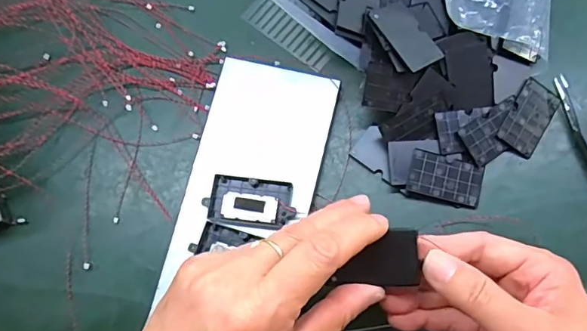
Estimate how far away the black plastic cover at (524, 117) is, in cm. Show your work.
Edge pixels: (545, 87), (511, 148)
Real span ≈ 4.7 cm
Apparent span = √((545 − 511)² + (148 − 87)²) = 70 px
Focal length ≈ 470 px
Depth = focal length × real span / apparent span = 470 × 4.7 / 70 = 31.6 cm
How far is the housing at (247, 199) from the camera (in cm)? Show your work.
Edge pixels: (208, 202), (297, 212)
Real span ≈ 5.7 cm
Apparent span = √((297 − 208)² + (212 − 202)²) = 90 px
Depth = focal length × real span / apparent span = 470 × 5.7 / 90 = 29.8 cm
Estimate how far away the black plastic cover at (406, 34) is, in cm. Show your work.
Edge pixels: (382, 6), (429, 65)
Real span ≈ 4.8 cm
Apparent span = √((429 − 382)² + (65 − 6)²) = 75 px
Depth = focal length × real span / apparent span = 470 × 4.8 / 75 = 30.1 cm
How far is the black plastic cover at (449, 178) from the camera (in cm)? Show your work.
Edge pixels: (409, 169), (481, 188)
Real span ≈ 4.9 cm
Apparent span = √((481 − 409)² + (188 − 169)²) = 74 px
Depth = focal length × real span / apparent span = 470 × 4.9 / 74 = 31.1 cm
